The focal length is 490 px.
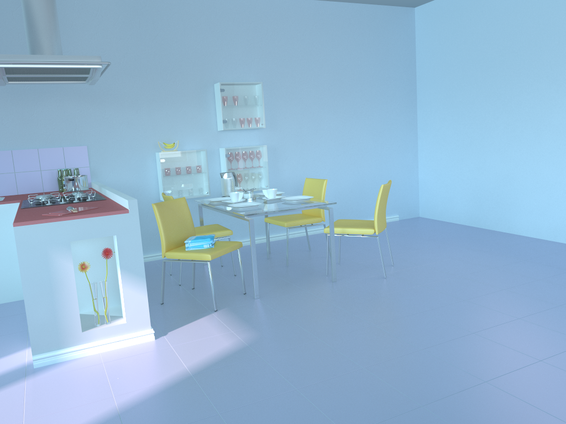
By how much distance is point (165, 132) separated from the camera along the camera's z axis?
4.63 m

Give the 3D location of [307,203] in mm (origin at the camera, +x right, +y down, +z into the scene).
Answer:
(178, -63, 3624)

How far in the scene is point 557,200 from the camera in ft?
14.3

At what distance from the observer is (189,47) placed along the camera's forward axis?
4643 millimetres

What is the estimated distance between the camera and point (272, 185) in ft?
17.0

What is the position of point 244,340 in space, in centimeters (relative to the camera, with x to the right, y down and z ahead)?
(-21, 70, 267)

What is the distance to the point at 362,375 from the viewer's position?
221cm

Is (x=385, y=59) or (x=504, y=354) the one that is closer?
(x=504, y=354)

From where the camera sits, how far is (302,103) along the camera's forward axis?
17.2 ft

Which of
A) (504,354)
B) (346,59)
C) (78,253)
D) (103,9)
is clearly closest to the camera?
(504,354)

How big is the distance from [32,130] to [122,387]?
2.78m

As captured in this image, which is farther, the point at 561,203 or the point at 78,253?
the point at 561,203

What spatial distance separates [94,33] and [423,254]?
3.45 meters

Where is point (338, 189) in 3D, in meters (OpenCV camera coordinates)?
(0.63, -0.26, 5.56)

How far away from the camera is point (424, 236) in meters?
5.01

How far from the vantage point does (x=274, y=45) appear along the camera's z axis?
503 centimetres

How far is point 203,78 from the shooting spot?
4.73 m

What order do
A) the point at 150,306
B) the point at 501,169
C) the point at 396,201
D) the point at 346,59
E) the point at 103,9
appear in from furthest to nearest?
the point at 396,201
the point at 346,59
the point at 501,169
the point at 103,9
the point at 150,306

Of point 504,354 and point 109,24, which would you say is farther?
point 109,24

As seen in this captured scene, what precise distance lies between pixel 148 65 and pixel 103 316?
257 cm

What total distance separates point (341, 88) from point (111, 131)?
2.51 metres

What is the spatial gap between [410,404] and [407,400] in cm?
3

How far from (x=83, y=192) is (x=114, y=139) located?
0.71m
